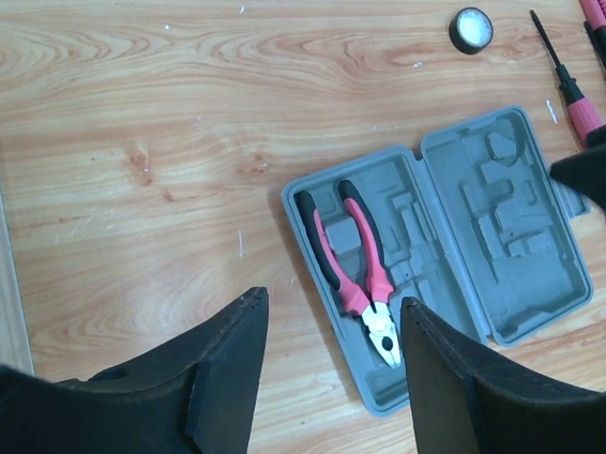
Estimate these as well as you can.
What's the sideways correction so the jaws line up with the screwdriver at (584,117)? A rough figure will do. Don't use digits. Right: twenty-five centimetres
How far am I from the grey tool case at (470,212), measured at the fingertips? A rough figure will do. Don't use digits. Twenty-eight centimetres
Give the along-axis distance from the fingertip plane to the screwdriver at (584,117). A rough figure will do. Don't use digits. Thirty centimetres
